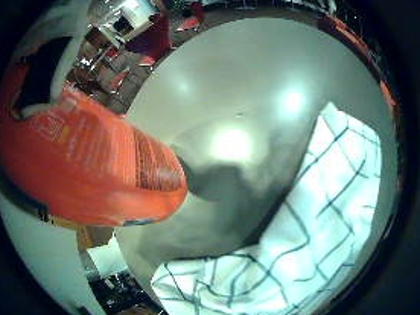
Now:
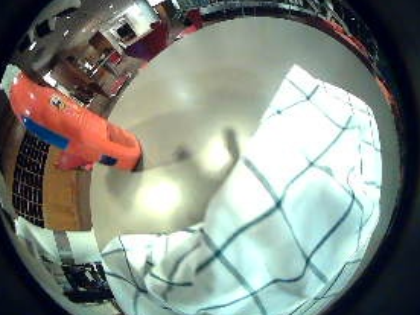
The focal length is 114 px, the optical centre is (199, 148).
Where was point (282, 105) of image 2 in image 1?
[319, 151]
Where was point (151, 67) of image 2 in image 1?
[163, 71]
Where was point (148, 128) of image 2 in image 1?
[177, 154]
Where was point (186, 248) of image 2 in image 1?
[238, 270]
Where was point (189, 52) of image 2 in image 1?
[208, 56]
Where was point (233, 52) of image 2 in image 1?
[260, 64]
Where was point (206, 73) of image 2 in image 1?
[236, 91]
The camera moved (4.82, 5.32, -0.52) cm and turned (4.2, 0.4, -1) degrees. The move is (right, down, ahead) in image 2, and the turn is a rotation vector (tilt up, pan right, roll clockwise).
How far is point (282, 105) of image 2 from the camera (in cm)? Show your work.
Same point in image 1: (319, 151)
Lens distortion: too large to triangulate
Depth ≈ 9.3 cm
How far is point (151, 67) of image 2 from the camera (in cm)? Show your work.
Same point in image 1: (163, 71)
Lens distortion: too large to triangulate
Depth ≈ 27.1 cm
